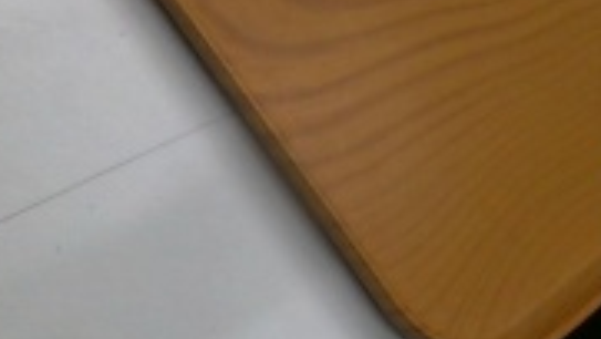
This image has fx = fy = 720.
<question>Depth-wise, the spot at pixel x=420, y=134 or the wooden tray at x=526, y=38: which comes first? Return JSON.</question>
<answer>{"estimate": "spot at pixel x=420, y=134"}</answer>
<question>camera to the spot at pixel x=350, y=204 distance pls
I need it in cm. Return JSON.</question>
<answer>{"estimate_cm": 21.3}</answer>
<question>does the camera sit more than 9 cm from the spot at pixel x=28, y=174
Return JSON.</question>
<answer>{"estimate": true}</answer>
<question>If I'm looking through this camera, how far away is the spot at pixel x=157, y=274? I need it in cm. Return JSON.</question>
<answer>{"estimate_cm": 18.4}</answer>
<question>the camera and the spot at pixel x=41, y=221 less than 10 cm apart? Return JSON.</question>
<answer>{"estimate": false}</answer>
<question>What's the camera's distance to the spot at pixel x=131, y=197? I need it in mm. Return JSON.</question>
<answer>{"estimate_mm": 192}</answer>
